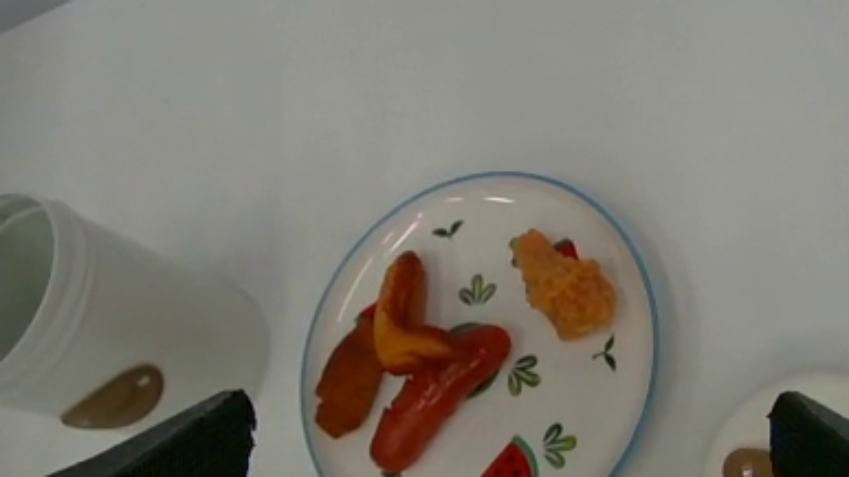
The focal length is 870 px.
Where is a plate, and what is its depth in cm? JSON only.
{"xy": [561, 414], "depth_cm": 42.6}
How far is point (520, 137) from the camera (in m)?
0.502
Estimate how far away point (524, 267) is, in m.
0.449
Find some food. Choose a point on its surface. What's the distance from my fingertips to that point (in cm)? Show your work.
Where the fingertips would meet: pixel (503, 401), depth ≈ 14.9 cm
Food: pixel (566, 289), depth ≈ 42.0 cm
Forward = object depth − fingertip depth = 42.0 − 14.9 = 27.1 cm
Right of the fingertips ≈ 2.4 cm
Down from the fingertips ≈ -1.8 cm
Distance = √(forward² + right² + down²) = √(27.1² + 2.4² + (-1.8)²) = 27.3 cm
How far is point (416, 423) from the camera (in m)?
0.431
